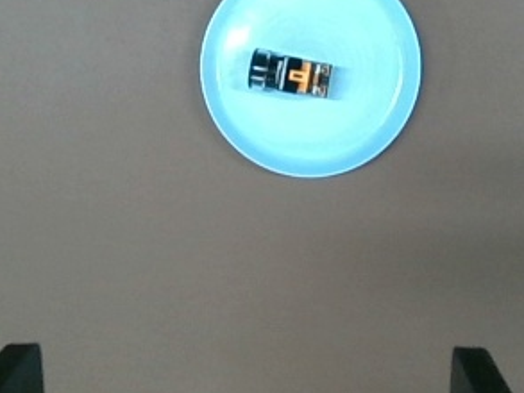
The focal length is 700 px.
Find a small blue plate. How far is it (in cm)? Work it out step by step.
Location: (313, 8)
Opposite edges: (201, 66), (419, 66)
Size in the image = 419 - 201 = 218 px
Actual size ≈ 18.4 cm
Depth = focal length * actual size / size in the image = 700 * 18.4 / 218 = 59.1 cm
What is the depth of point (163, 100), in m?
0.606
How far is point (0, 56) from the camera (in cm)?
60.6
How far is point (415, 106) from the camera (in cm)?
60.2
